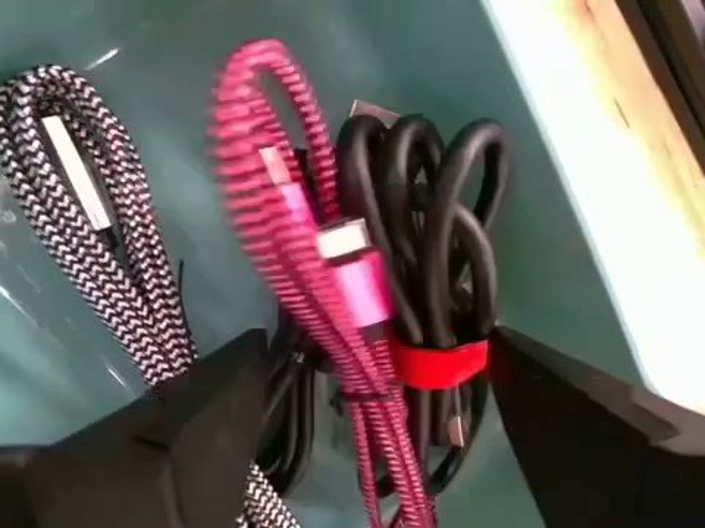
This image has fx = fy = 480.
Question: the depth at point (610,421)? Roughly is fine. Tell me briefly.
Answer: 66 millimeters, roughly.

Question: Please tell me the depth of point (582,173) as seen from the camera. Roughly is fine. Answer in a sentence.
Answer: The camera is 172 millimeters from point (582,173).

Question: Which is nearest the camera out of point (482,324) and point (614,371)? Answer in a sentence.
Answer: The closer one is point (482,324).

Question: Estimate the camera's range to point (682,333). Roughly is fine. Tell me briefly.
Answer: Roughly 207 millimeters from the viewpoint.

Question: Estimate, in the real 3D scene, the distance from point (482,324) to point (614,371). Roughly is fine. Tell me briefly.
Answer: Roughly 50 millimeters in a straight line.

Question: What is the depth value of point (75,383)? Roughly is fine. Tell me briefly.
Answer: Around 134 millimeters.

